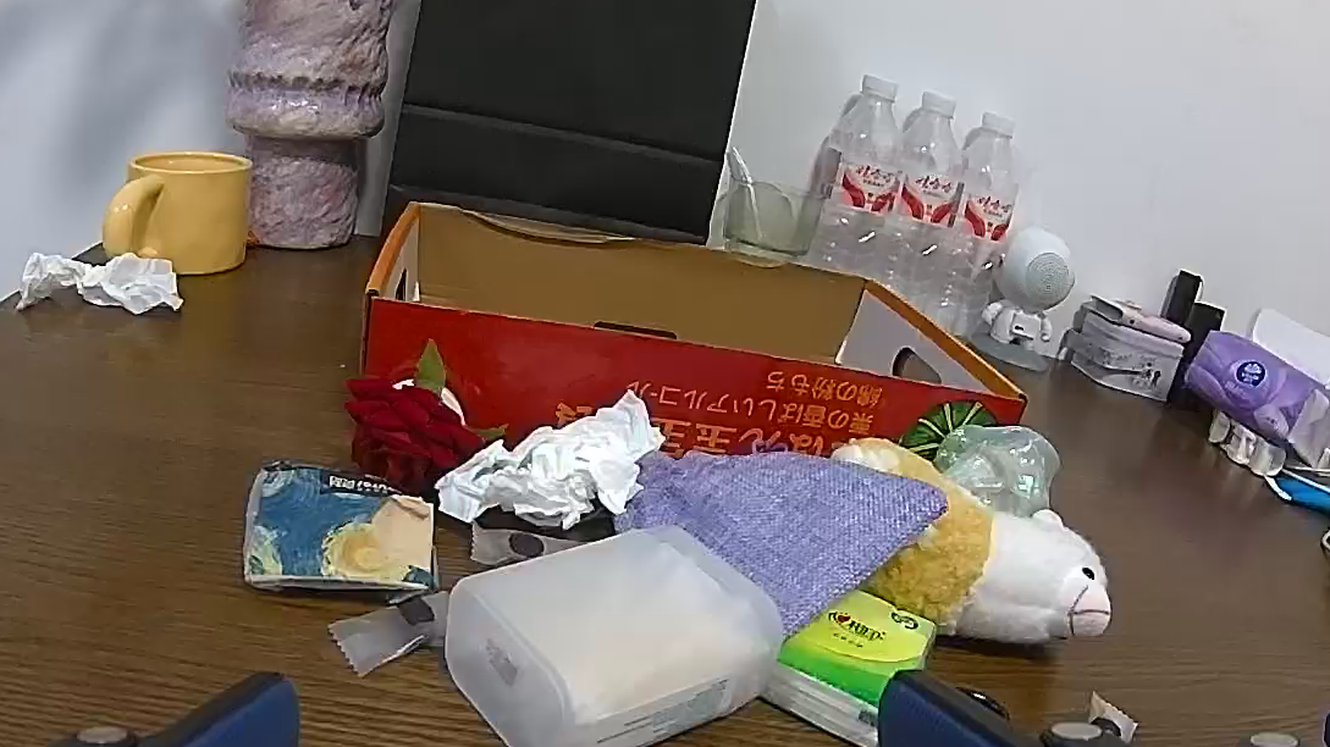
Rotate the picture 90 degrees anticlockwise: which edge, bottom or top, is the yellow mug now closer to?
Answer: bottom
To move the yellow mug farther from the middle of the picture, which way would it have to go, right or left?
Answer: left
